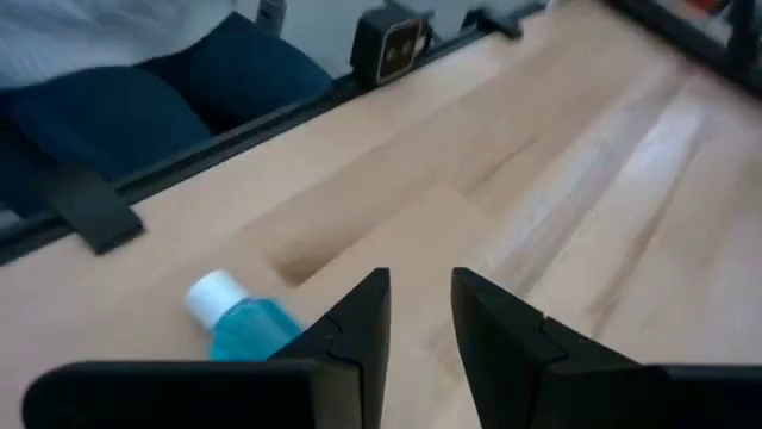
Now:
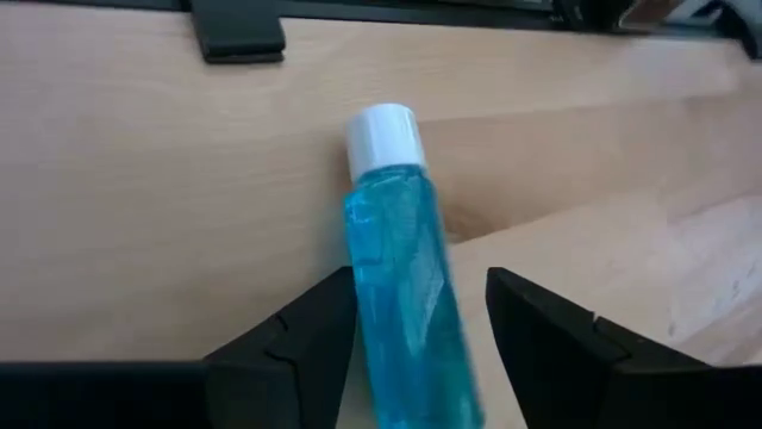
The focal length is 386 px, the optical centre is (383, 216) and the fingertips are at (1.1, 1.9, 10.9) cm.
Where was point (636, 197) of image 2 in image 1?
[433, 192]
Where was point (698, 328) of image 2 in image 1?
[506, 254]
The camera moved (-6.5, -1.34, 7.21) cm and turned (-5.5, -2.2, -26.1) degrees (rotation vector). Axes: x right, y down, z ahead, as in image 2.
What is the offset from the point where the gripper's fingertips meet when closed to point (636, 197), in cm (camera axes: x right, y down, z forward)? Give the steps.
Same point in image 1: (433, 192)
Lens distortion: small
Without the rotation = (433, 192) rotated by (5.5, 2.2, 26.1) degrees = (462, 184)
Disparity in x = 462 − 636 = -174 px
Pixels from centre = 462 − 383 = 79 px
Depth = (focal length × move right − pixels from centre × move ahead) / disparity = (386 × (-6.5) − 79 × 7.21) / (-174) = (-2509 − 569.59) / (-174) = -3078.59 / (-174) = 17.7 cm
Right of the camera = (x − centre x) × depth / focal length = (636 − 383) × 17.7 / 386 = 11.6 cm
Down from the camera = (y − centre y) × depth / focal length = (197 − 216) × 17.7 / 386 = -0.9 cm
Offset = (right, down, depth) − fingertips = (11.6, -0.9, 17.7) − (1.1, 1.9, 10.9) = (10.5, -2.8, 6.8) cm
Is that point where the fingertips would close? no
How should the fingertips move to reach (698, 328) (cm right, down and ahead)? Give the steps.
Same point in image 1: (506, 254)
Lens distortion: small
Without the rotation = (506, 254) rotated by (5.5, 2.2, 26.1) degrees = (499, 272)
Disparity in x = 499 − 698 = -199 px
Pixels from centre = 499 − 383 = 116 px
Depth = (focal length × move right − pixels from centre × move ahead) / disparity = (386 × (-6.5) − 116 × 7.21) / (-199) = (-2509 − 836.36) / (-199) = -3345.36 / (-199) = 16.8 cm
Right of the camera ≈ 13.9 cm
Down from the camera ≈ 4.9 cm
Offset = (right, down, depth) − fingertips = (13.9, 4.9, 16.8) − (1.1, 1.9, 10.9) = (12.8, 3.0, 5.9) cm
Is that point where the fingertips would close? no
